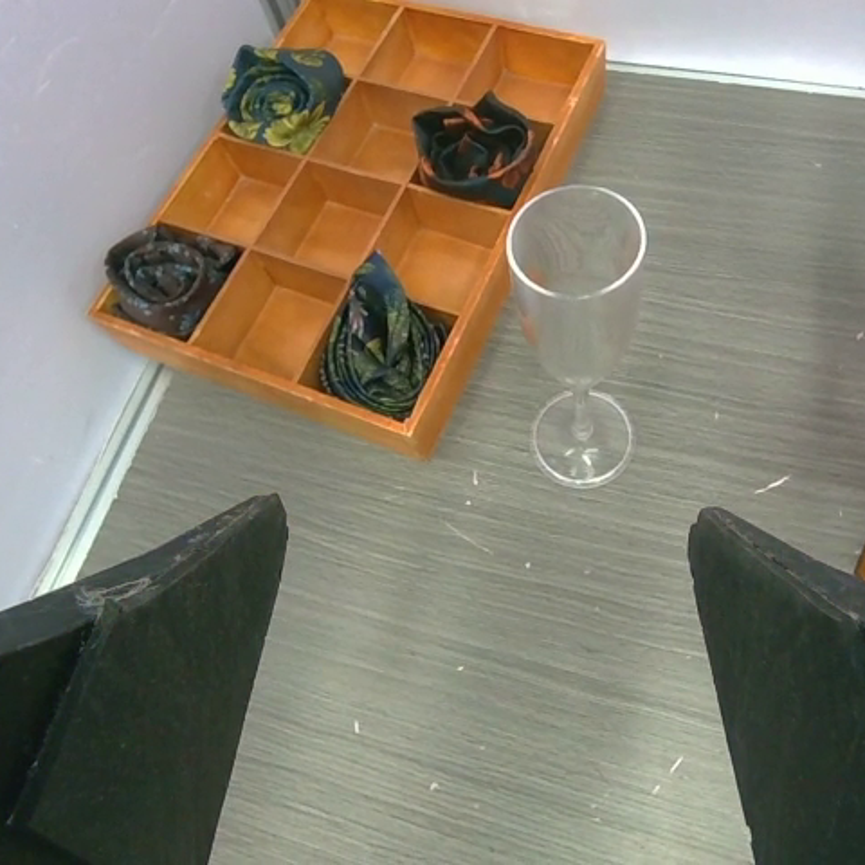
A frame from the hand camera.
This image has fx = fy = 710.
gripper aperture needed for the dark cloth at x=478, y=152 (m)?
0.083 m
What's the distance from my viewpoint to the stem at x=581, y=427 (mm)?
462 mm
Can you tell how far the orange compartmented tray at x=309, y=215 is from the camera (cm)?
54.3 cm
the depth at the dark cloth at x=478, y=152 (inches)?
19.4 in
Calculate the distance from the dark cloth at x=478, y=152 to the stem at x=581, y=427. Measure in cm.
20.6 cm
